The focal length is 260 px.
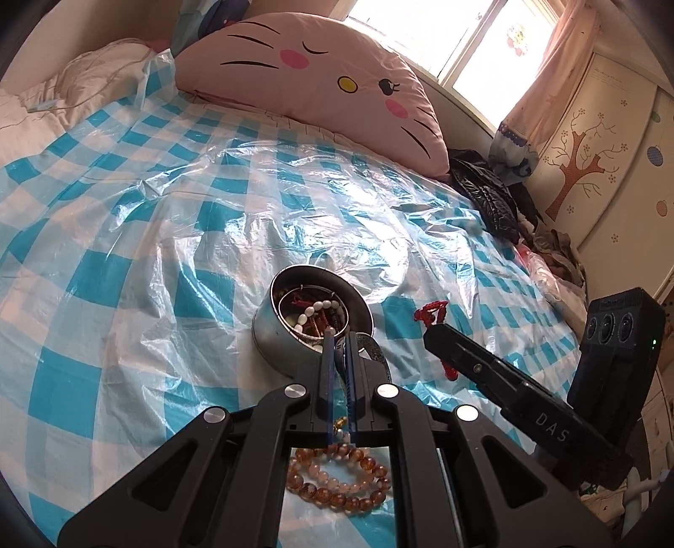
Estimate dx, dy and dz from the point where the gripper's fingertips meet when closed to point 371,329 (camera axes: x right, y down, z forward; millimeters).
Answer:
(33, 14, 95)

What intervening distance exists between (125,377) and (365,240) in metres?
0.36

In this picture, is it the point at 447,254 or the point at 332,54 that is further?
the point at 332,54

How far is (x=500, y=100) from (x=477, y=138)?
0.36 meters

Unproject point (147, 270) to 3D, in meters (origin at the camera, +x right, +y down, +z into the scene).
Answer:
(-0.166, -0.004, 0.187)

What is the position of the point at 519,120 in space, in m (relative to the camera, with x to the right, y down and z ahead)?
(0.990, -0.828, 0.942)

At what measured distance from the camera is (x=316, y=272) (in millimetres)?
251

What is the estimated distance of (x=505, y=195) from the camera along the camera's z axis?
0.95 m

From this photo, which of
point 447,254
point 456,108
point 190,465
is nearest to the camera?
point 190,465

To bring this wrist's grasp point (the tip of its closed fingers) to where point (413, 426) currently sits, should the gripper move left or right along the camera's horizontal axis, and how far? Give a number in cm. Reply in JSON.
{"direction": "right", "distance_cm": 2.3}

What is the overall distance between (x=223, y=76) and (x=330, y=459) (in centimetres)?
88.5

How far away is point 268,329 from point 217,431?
134 millimetres

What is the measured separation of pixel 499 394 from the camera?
0.317ft

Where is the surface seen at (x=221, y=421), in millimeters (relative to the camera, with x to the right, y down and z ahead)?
(-34, 44, 63)

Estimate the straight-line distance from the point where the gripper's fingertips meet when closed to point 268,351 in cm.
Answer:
9.0

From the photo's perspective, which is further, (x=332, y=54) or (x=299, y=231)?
(x=332, y=54)

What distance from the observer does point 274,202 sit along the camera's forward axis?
1.199 feet

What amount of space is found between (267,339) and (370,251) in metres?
0.23

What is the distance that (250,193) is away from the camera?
358 mm

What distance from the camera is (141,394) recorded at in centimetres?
11.6

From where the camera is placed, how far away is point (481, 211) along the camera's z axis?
87.6 centimetres

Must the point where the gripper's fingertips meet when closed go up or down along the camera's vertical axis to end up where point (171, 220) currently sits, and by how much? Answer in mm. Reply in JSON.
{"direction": "up", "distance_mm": 93}

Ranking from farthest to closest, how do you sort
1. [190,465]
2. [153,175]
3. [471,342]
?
[153,175] → [471,342] → [190,465]

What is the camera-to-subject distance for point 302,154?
0.60 metres

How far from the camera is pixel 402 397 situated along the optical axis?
0.248ft

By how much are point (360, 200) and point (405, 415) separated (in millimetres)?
490
